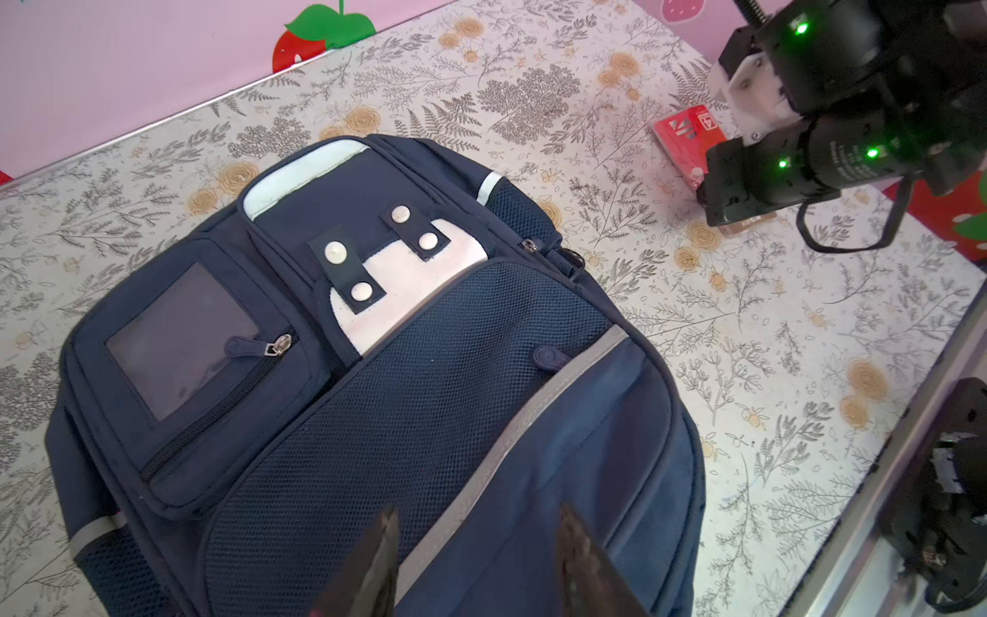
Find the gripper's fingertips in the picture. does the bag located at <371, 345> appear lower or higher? higher
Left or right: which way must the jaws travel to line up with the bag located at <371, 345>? left
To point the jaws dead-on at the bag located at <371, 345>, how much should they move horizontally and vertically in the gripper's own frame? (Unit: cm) left 6.7, down 2.4
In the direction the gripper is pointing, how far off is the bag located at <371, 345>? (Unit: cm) 13.3
